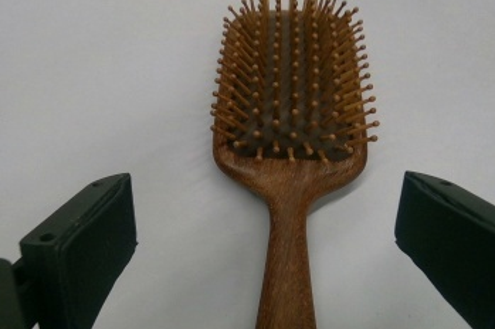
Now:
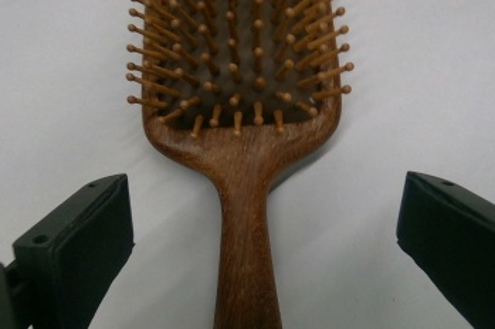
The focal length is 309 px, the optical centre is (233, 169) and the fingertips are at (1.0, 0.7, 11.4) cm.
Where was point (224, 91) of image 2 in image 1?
[281, 131]
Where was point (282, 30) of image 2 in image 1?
[328, 94]
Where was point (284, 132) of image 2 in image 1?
[324, 166]
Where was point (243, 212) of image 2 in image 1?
[289, 222]
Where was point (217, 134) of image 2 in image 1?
[272, 162]
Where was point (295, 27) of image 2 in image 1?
[338, 93]
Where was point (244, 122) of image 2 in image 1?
[295, 155]
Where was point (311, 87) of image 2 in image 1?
[345, 136]
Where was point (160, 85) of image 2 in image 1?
[233, 122]
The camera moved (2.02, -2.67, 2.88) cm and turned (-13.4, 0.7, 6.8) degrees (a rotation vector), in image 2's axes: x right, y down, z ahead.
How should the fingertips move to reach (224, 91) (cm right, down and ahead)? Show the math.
In image 1: (281, 131)
Lens distortion: small
Without the rotation = (281, 131) rotated by (13.4, -0.7, -6.8) degrees = (270, 49)
Disparity in x = 270 - 224 = 46 px
Pixels from centre = 270 - 233 = 37 px
Depth = (focal length * move right - pixels from centre * move ahead) / disparity = (309 * 2.02 - 37 * 2.88) / 46 = (624.18 - 106.56) / 46 = 517.62 / 46 = 11.3 cm
Right of the camera = (x - centre x) * depth / focal length = (224 - 233) * 11.3 / 309 = -0.3 cm
Down from the camera = (y - centre y) * depth / focal length = (91 - 169) * 11.3 / 309 = -2.9 cm
From the fingertips = (right, down, depth) - fingertips = (-0.3, -2.9, 11.3) - (1.0, 0.7, 11.4) = (-1.3, -3.6, -0.1) cm
Is that point where the fingertips would close? no
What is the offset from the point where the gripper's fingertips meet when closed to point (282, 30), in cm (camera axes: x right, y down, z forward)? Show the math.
In image 1: (328, 94)
Lens distortion: small
Without the rotation = (328, 94) rotated by (13.4, -0.7, -6.8) degrees = (318, 0)
Disparity in x = 318 - 282 = 36 px
Pixels from centre = 318 - 233 = 85 px
Depth = (focal length * move right - pixels from centre * move ahead) / disparity = (309 * 2.02 - 85 * 2.88) / 36 = (624.18 - 244.8) / 36 = 379.38 / 36 = 10.5 cm
Right of the camera = (x - centre x) * depth / focal length = (282 - 233) * 10.5 / 309 = 1.7 cm
Down from the camera = (y - centre y) * depth / focal length = (30 - 169) * 10.5 / 309 = -4.7 cm
From the fingertips = (right, down, depth) - fingertips = (1.7, -4.7, 10.5) - (1.0, 0.7, 11.4) = (0.7, -5.4, -0.9) cm
Is that point where the fingertips would close? no
